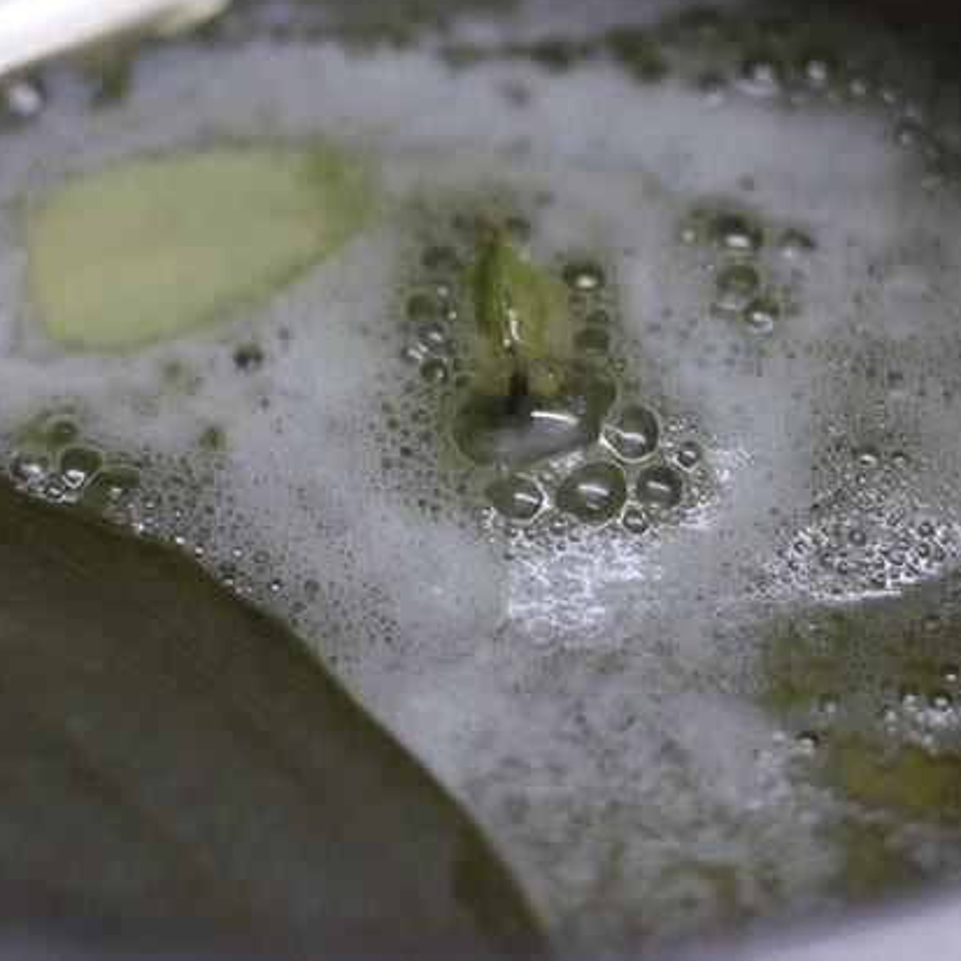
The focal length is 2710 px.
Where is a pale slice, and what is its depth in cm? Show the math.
Position in the image: (184, 238)
Endpoints: (26, 287), (368, 182)
Apparent size = √((368 - 26)² + (287 - 182)²) = 358 px
Physical size ≈ 2.5 cm
Depth = focal length · physical size / apparent size = 2710 · 2.5 / 358 = 18.9 cm
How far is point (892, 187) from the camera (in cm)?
19.1
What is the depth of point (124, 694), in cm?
16.5
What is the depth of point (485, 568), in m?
0.170
